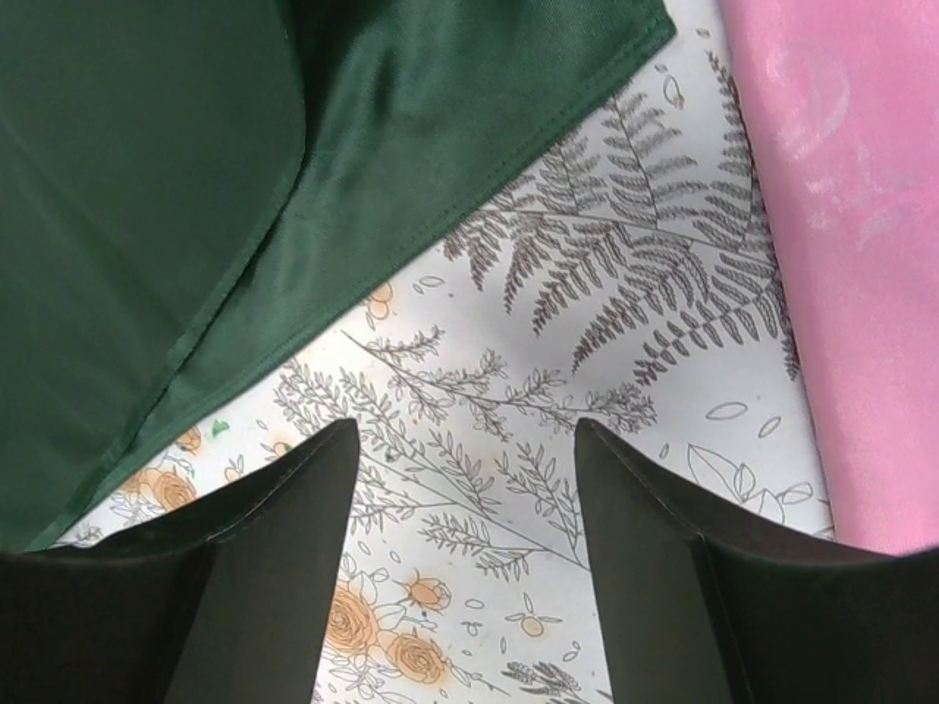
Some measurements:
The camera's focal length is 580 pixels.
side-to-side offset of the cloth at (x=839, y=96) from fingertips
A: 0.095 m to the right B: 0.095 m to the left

A

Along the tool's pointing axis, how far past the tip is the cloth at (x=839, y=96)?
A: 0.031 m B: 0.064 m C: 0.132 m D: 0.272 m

B

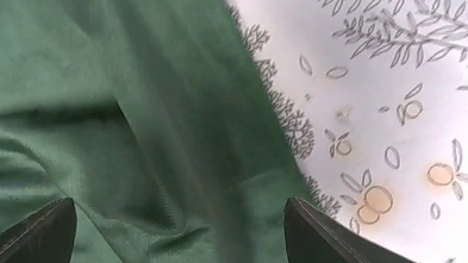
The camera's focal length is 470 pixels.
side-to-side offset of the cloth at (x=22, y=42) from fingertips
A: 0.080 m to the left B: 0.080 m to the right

A

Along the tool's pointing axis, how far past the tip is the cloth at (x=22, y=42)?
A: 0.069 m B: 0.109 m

B

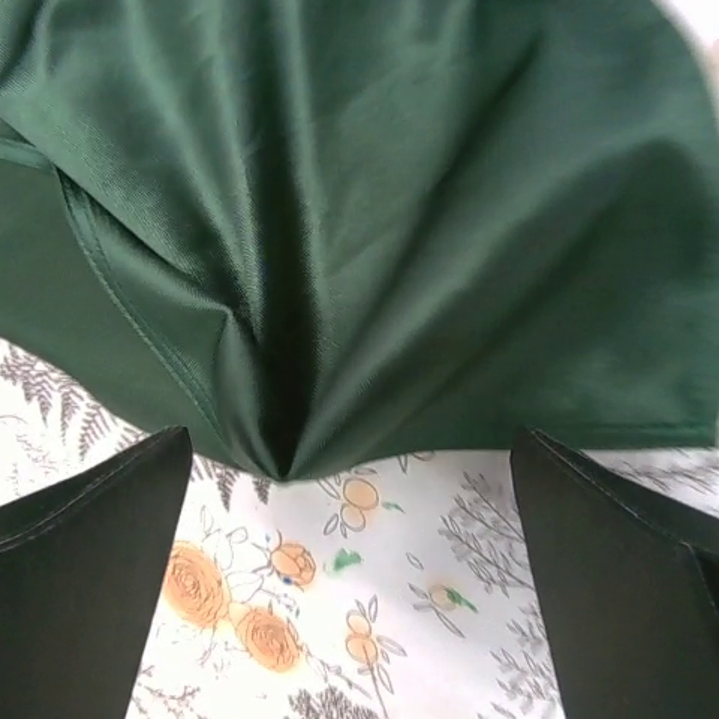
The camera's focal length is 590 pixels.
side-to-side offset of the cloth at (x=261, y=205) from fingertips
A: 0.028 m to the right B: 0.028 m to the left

B

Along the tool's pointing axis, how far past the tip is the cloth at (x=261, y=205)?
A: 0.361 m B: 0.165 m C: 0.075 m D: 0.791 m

C

